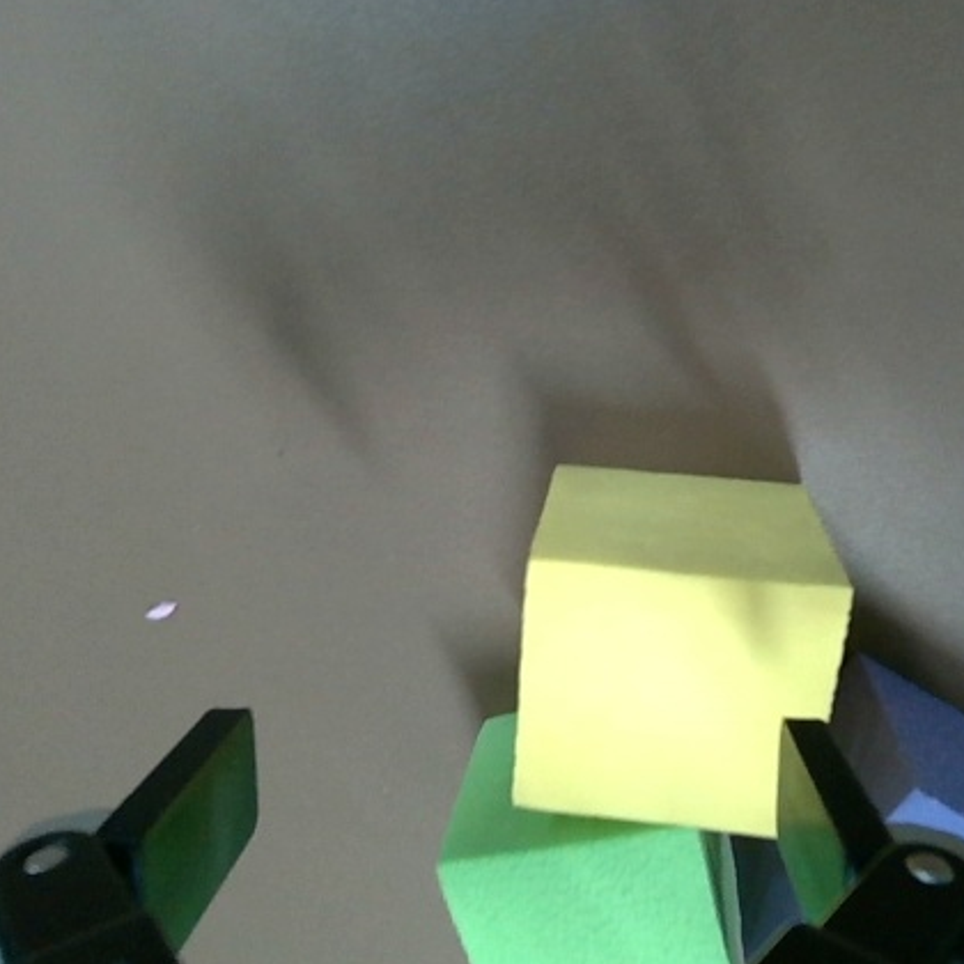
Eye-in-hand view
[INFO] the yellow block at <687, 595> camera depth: 177 millimetres
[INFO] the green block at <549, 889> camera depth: 200 millimetres
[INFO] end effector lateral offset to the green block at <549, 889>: right by 5 millimetres
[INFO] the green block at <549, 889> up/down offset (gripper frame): down by 45 millimetres
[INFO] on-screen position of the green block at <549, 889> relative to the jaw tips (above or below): below
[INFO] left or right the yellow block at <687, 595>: right
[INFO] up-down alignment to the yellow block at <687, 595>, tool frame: up by 28 millimetres
